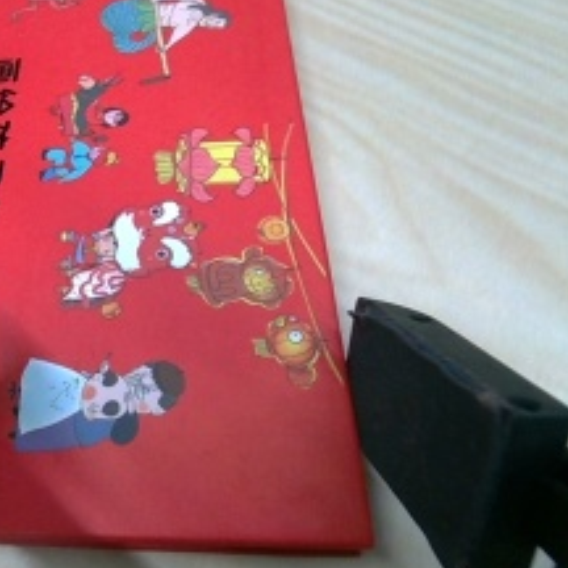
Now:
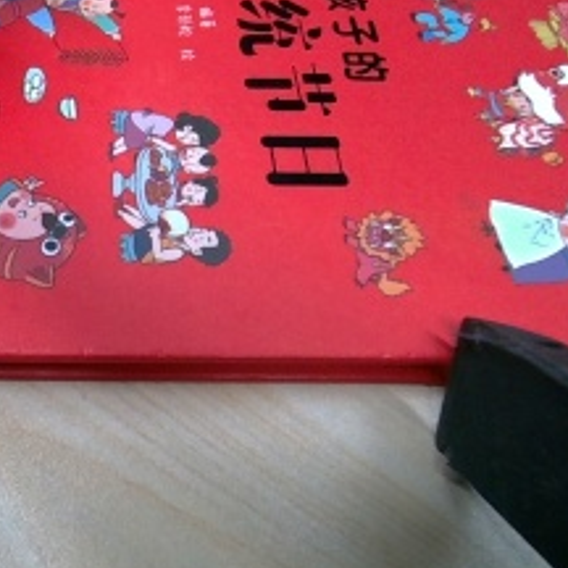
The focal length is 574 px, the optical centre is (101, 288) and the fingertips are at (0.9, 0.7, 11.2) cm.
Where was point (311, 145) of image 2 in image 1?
out of view
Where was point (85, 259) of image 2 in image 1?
out of view
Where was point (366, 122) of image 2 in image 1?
out of view
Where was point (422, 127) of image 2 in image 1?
out of view
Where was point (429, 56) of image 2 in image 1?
[41, 198]
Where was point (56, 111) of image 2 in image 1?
out of view
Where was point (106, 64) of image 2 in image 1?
out of view
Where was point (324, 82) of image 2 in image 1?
out of view
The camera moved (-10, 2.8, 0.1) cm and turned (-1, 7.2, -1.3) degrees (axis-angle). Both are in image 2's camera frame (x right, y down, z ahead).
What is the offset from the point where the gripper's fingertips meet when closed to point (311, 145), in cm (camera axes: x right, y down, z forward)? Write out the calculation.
Same point in image 1: out of view, so can't triangulate
Depth ≈ 11.1 cm
Right of the camera = (x - centre x) · depth / focal length = (311 - 101) · 11.1 / 574 = 4.1 cm
Down from the camera = (y - centre y) · depth / focal length = (145 - 288) · 11.1 / 574 = -2.8 cm
Offset = (right, down, depth) - fingertips = (4.1, -2.8, 11.1) - (0.9, 0.7, 11.2) = (3.2, -3.5, -0.1) cm
Between the fingers? no
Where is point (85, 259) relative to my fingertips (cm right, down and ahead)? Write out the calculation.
Same point in image 1: out of view, so can't triangulate
Depth ≈ 9.9 cm
Right of the camera = (x - centre x) · depth / focal length = (85 - 101) · 9.9 / 574 = -0.3 cm
Down from the camera = (y - centre y) · depth / focal length = (259 - 288) · 9.9 / 574 = -0.5 cm
Offset = (right, down, depth) - fingertips = (-0.3, -0.5, 9.9) - (0.9, 0.7, 11.2) = (-1.2, -1.2, -1.3) cm
Between the fingers? maybe
